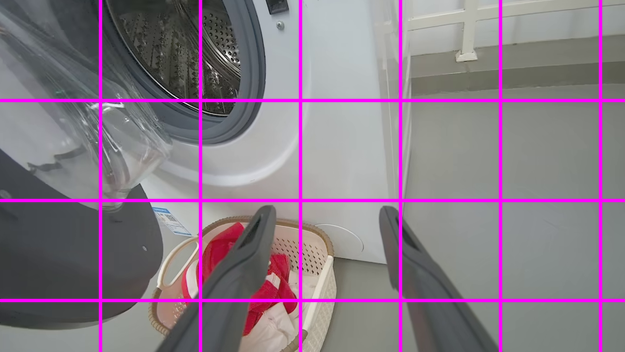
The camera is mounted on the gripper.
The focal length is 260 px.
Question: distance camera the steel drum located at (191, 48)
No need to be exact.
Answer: 64 cm.

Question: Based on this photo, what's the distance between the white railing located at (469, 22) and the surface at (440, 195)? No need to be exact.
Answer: 73 cm.

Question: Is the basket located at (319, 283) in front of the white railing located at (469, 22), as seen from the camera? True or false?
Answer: True.

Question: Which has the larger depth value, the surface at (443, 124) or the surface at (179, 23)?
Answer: The surface at (443, 124).

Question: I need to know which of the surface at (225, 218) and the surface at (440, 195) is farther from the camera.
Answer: The surface at (440, 195).

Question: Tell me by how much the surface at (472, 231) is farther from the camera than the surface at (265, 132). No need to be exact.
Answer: 14 cm.

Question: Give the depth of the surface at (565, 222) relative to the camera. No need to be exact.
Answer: 50 cm.

